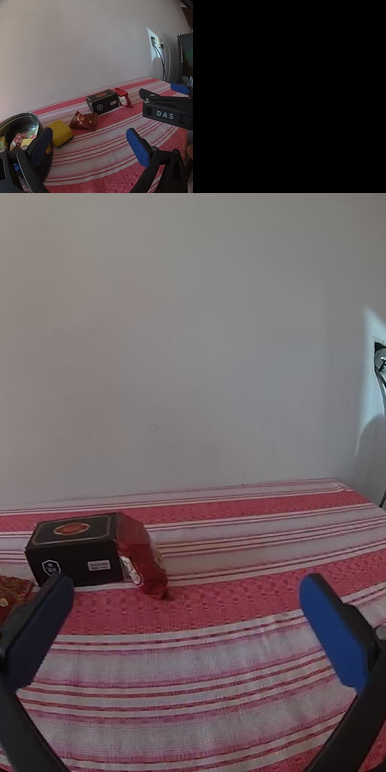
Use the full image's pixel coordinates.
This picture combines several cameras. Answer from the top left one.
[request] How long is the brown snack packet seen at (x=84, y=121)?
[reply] about 7.0 centimeters
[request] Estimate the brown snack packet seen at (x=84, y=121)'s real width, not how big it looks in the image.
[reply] about 4.1 centimeters
